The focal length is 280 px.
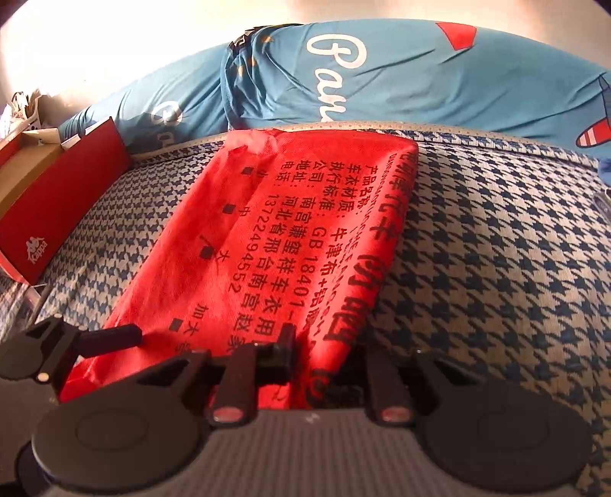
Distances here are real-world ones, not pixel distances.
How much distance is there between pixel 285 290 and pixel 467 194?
19.2 centimetres

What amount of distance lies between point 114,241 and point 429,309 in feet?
1.166

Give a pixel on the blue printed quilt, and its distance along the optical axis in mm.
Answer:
(420, 77), 299 mm

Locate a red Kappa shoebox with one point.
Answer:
[57, 214]

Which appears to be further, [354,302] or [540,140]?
[540,140]

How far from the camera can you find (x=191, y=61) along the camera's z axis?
36.5 cm

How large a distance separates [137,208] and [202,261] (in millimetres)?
205

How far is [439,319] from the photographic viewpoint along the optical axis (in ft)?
0.551

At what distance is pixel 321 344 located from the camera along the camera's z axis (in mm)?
103

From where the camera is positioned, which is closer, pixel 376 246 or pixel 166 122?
pixel 376 246

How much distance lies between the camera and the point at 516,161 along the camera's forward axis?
26.5 centimetres

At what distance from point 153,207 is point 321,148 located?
229 millimetres

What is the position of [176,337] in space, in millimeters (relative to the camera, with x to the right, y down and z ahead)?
(-98, 53, 185)

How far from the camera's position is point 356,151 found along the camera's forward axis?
10.00 inches

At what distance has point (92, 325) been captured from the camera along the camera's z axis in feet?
0.701

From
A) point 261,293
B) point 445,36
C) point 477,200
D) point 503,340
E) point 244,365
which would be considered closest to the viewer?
point 244,365

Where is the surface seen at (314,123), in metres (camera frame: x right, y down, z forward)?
(0.004, -0.196, 0.364)

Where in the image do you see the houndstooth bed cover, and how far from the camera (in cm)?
(497,249), 19.2 cm

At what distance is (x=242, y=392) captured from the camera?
2.50 inches

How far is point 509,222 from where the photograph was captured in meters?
0.206
